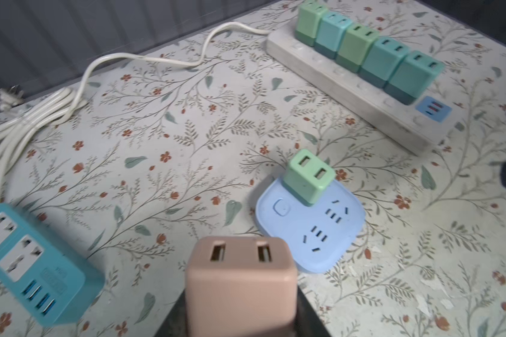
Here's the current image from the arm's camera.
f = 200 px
Keeping the green plug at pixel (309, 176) visible while masking the white power strip, from which side of the image should a card slide in: left or right? Format: JSON
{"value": "right"}
After rotating the picture a whole turn, is the green plug on the left or right of the white power strip? Format: JSON
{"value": "left"}
